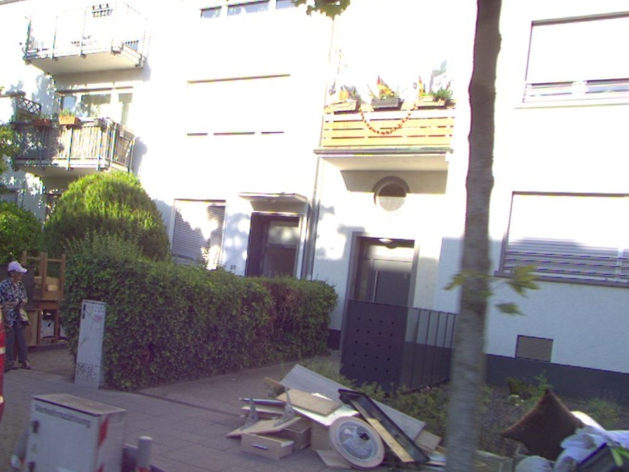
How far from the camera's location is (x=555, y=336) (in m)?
11.6

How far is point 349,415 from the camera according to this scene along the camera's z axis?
613 centimetres

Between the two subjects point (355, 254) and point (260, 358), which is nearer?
point (260, 358)

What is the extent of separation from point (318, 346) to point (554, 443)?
27.1ft

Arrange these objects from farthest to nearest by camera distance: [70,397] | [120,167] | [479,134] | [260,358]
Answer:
[120,167] → [260,358] → [70,397] → [479,134]

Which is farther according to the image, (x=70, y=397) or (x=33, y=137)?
(x=33, y=137)

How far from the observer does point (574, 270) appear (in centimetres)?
1173

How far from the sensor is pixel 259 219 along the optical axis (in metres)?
15.8

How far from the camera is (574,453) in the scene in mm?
5145

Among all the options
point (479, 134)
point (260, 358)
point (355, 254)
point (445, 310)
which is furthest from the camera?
point (355, 254)

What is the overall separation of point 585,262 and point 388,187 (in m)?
5.08

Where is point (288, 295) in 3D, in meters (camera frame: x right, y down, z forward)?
(-0.50, 1.06, 11.80)

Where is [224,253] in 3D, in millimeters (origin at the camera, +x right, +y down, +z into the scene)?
(-2273, 411, 15805)

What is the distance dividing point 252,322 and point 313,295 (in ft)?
9.47

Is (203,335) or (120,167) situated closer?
(203,335)

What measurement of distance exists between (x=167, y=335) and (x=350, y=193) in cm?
763

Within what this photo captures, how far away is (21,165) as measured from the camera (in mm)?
17139

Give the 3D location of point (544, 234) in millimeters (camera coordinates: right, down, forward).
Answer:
(3959, 18, 11996)

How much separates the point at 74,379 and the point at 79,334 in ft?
2.09

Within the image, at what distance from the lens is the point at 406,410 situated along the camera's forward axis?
6711 mm

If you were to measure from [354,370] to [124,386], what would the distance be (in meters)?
3.10

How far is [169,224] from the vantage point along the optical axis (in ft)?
54.1

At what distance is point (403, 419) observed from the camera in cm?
643
